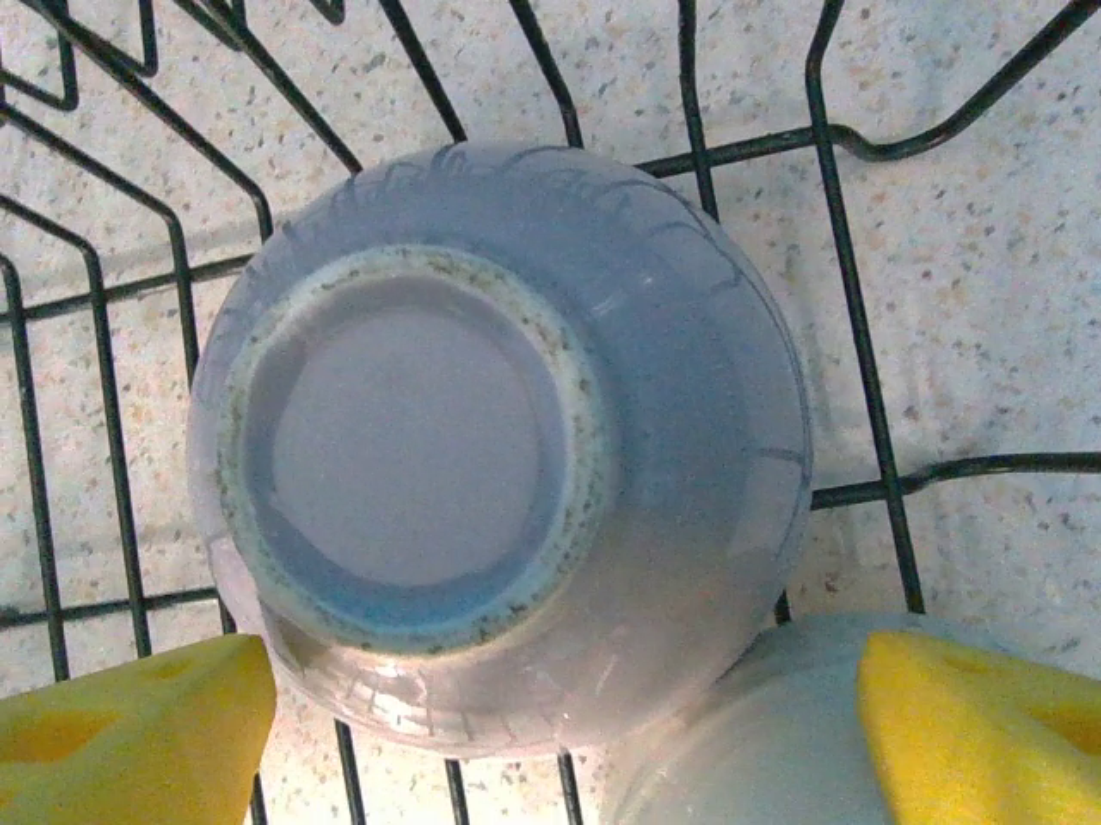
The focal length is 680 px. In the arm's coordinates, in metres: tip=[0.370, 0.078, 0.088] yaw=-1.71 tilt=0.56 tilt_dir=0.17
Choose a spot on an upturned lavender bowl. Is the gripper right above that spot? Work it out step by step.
Upturned lavender bowl: at (499, 449)
Spot straight below the gripper: (563, 669)
Gap right in the picture ≈ -0.004 m
Gap up in the picture ≈ 0.030 m
Picture right, in the arm's axes = (cos(yaw), sin(yaw)) = (cos(-1.71), sin(-1.71)) = (-0.139, -0.990)
Picture up, in the arm's axes = (-sin(yaw), cos(yaw)) = (0.990, -0.139)
Move = gap right * picture right + gap up * picture up = -0.004 * (-0.139, -0.990) + 0.030 * (0.990, -0.139) = (0.030, 0.000) m
New position = tip + move = (0.370, 0.078) + (0.030, 0.000) = (0.400, 0.078) m
Distance to move = sqrt(0.030^2 + 0.000^2) = 0.030 m
Lined up (within 0.02 m)? 0.030 >= 0.02, so no
